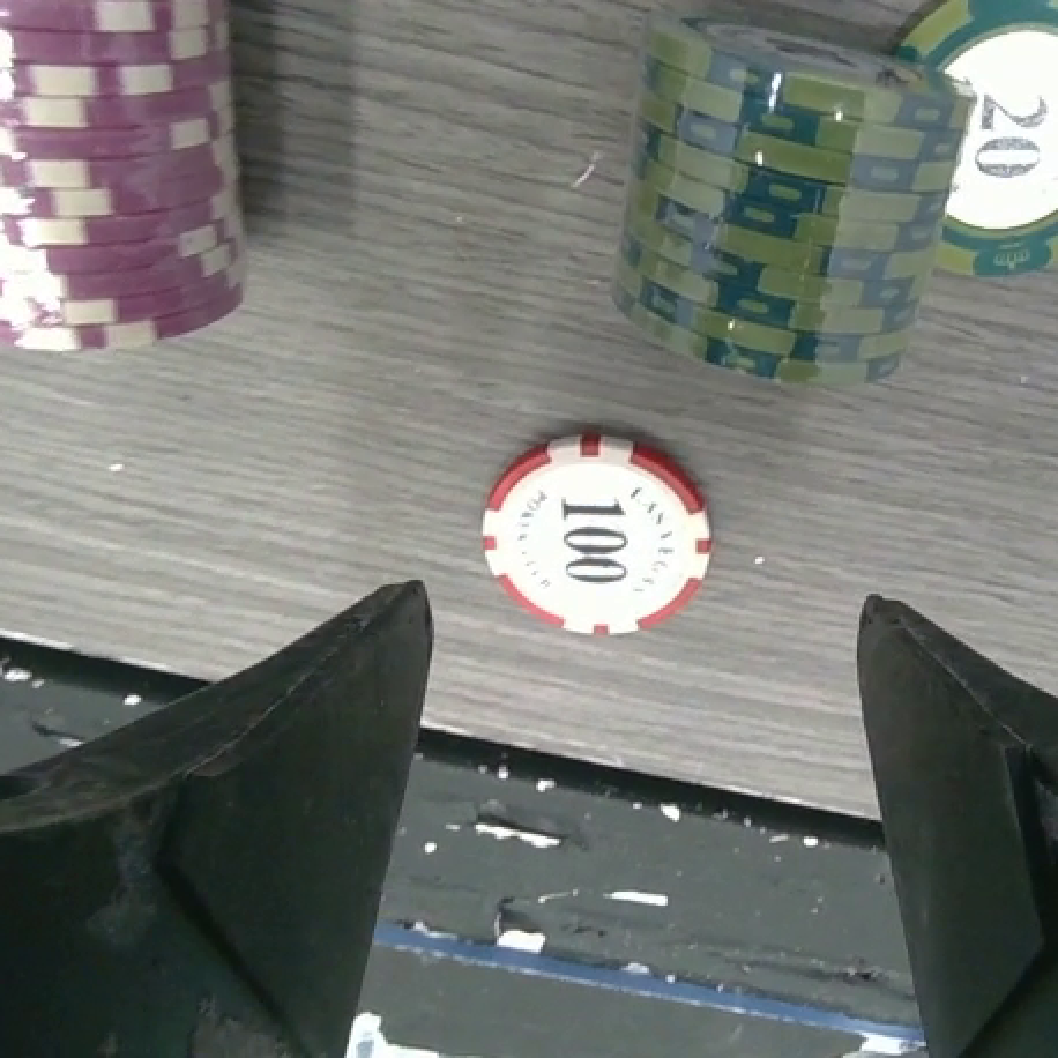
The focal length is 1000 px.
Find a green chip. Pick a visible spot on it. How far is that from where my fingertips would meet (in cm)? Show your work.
Where the fingertips would meet: at (636, 620), depth ≈ 14.9 cm
Green chip: at (825, 77), depth ≈ 10.1 cm
Forward = object depth - fingertip depth = 10.1 - 14.9 = -4.8 cm
Right of the fingertips ≈ 2.0 cm
Down from the fingertips ≈ -6.0 cm
Total distance = √(forward² + right² + down²) = √((-4.8)² + 2.0² + (-6.0)²) = 7.9 cm
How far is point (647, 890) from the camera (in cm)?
22.8
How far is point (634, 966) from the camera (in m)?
0.24
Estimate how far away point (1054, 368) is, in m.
0.16
